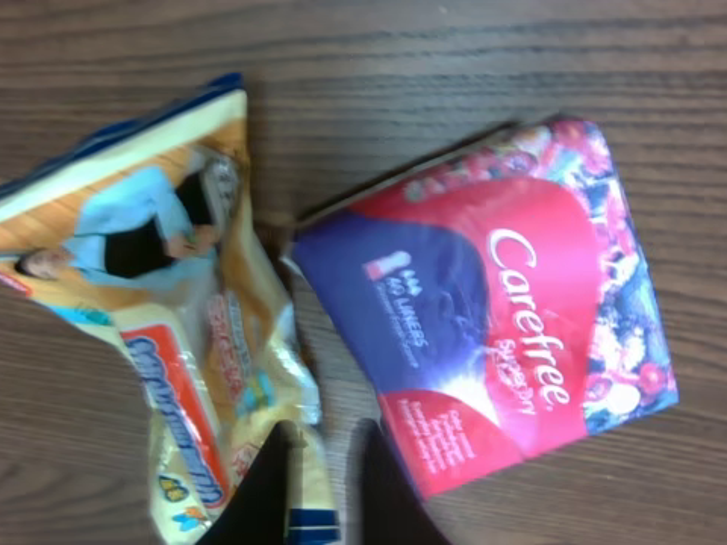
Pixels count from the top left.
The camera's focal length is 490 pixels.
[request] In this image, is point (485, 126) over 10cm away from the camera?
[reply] Yes
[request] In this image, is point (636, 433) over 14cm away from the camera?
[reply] Yes
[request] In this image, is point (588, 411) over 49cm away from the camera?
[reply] No
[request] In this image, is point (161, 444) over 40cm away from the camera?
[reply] No
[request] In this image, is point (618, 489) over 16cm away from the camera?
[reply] Yes
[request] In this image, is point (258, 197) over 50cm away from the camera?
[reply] No
